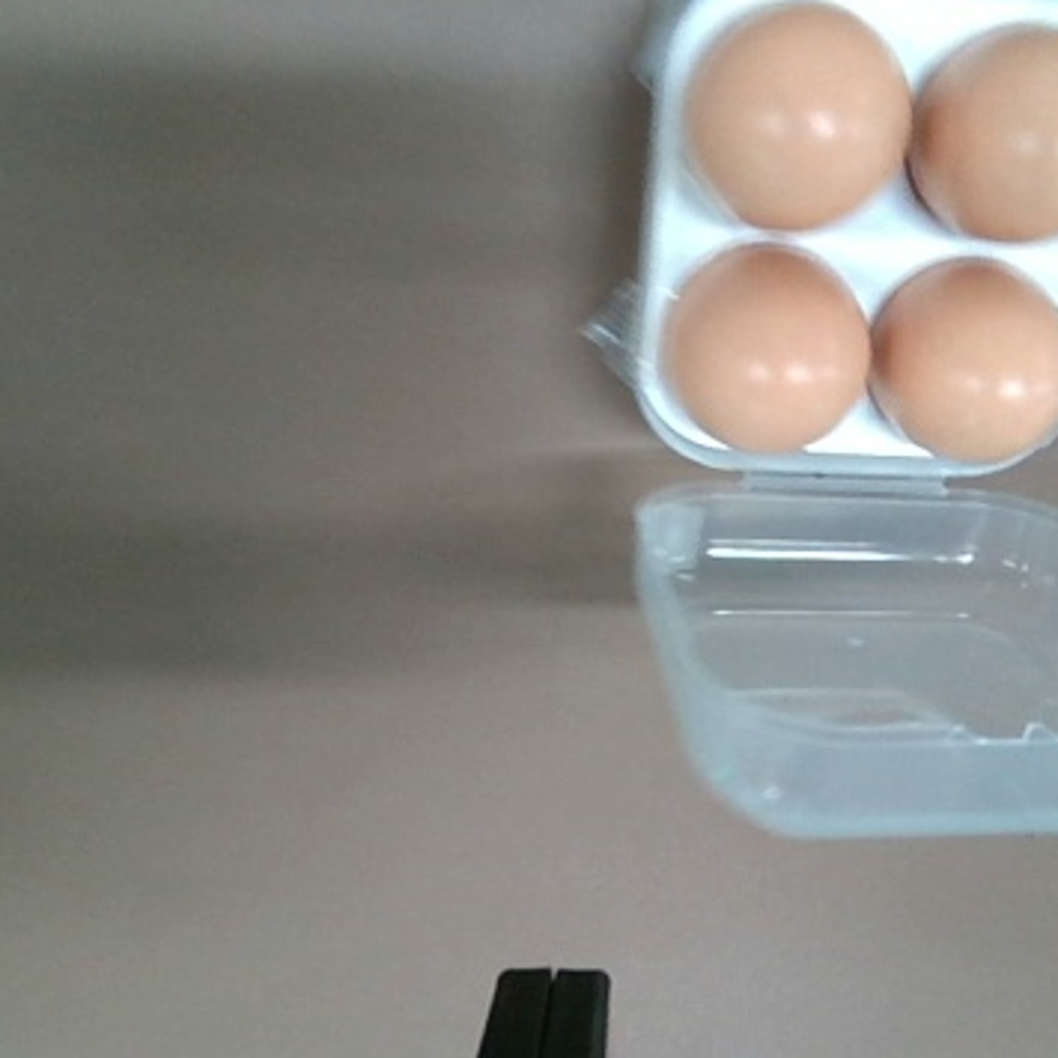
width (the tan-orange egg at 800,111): 43 mm
